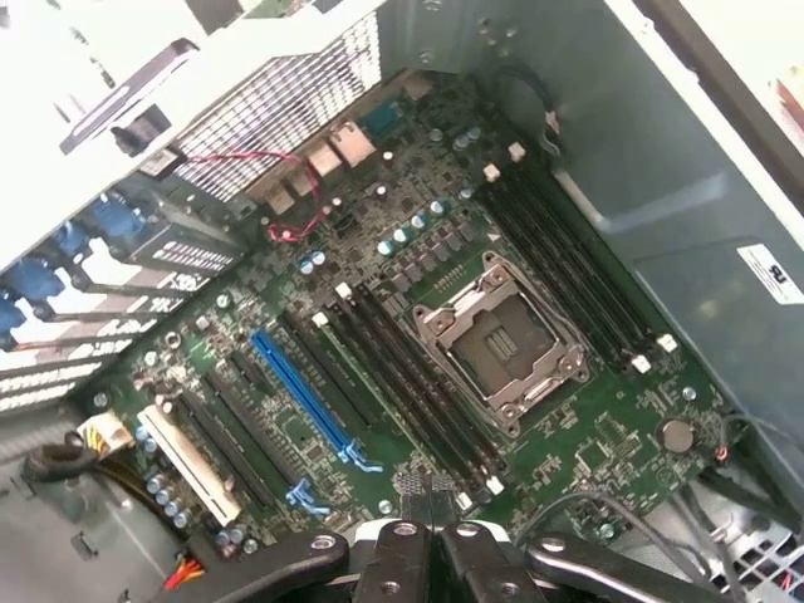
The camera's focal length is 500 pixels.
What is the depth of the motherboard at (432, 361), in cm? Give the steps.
Actual size: about 31.0 cm
Edge pixels: (206, 530), (599, 237)
Size in pixels = sqrt((599 - 206)^2 + (530 - 237)^2) = 490 px
Depth = focal length * actual size / size in pixels = 500 * 31.0 / 490 = 31.6 cm
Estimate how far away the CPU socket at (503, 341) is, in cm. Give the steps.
Actual size: about 8.5 cm
Edge pixels: (461, 290), (547, 394)
Size in pixels = sqrt((547 - 461)^2 + (394 - 290)^2) = 135 px
Depth = focal length * actual size / size in pixels = 500 * 8.5 / 135 = 31.5 cm
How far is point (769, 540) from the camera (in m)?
0.316
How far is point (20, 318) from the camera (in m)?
0.201
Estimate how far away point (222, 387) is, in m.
0.305
